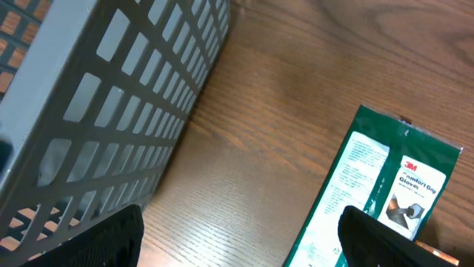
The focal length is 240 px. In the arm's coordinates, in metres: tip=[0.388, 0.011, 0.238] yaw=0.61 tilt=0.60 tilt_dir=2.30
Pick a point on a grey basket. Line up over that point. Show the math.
Grey basket: at (111, 74)
Going straight down, the gripper lands at: (250, 182)
Gap right in the picture ≈ -0.072 m
Gap up in the picture ≈ 0.070 m
Picture right, in the arm's axes = (cos(yaw), sin(yaw)) = (cos(0.61), sin(0.61)) = (0.820, 0.573)
Picture up, in the arm's axes = (-sin(yaw), cos(yaw)) = (-0.573, 0.820)
Move = gap right · picture right + gap up · picture up = -0.072 · (0.820, 0.573) + 0.070 · (-0.573, 0.820) = (-0.099, 0.016) m
Target = tip + move = (0.388, 0.011) + (-0.099, 0.016) = (0.289, 0.027) m
Length of the move = √((-0.099)² + 0.016²) = 0.100 m
Lined up before the move (within 0.02 m)? 0.100 ≥ 0.02, so no
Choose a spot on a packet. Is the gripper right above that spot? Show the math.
Packet: at (392, 167)
Going straight down, the gripper lands at: (250, 182)
Gap right in the picture ≈ 0.186 m
Gap up in the picture ≈ 0.023 m
Picture right, in the arm's axes = (cos(yaw), sin(yaw)) = (cos(0.61), sin(0.61)) = (0.820, 0.573)
Picture up, in the arm's axes = (-sin(yaw), cos(yaw)) = (-0.573, 0.820)
Move = gap right · picture right + gap up · picture up = 0.186 · (0.820, 0.573) + 0.023 · (-0.573, 0.820) = (0.139, 0.125) m
Target = tip + move = (0.388, 0.011) + (0.139, 0.125) = (0.527, 0.136) m
Length of the move = √(0.139² + 0.125²) = 0.187 m
Lined up (within 0.02 m)? 0.187 ≥ 0.02, so no
